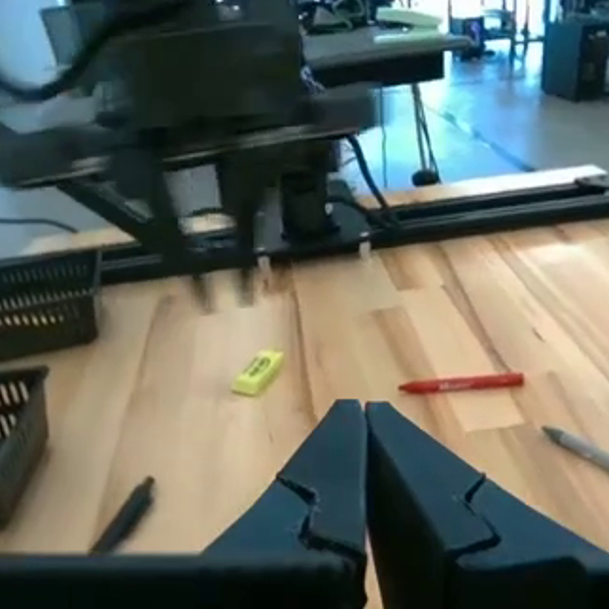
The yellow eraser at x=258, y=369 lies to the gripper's left.
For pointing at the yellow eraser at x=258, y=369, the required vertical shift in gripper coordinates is down.
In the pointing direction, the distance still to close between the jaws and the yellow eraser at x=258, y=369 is 0.337 m.
